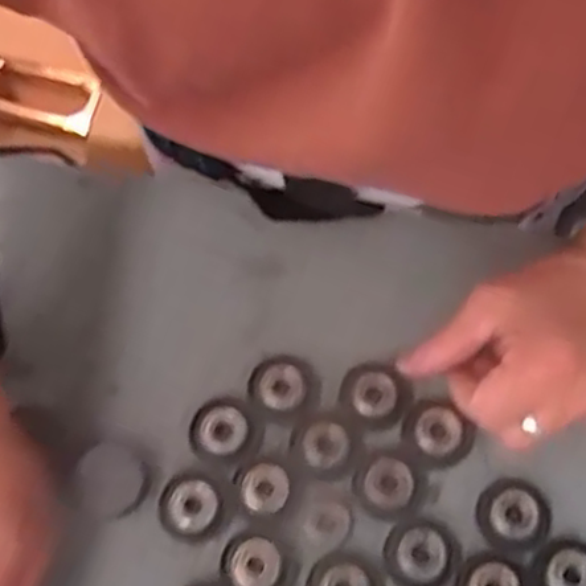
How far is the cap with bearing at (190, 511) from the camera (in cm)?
40.4
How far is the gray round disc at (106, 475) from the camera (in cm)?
41.0
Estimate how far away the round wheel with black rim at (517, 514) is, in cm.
40.1
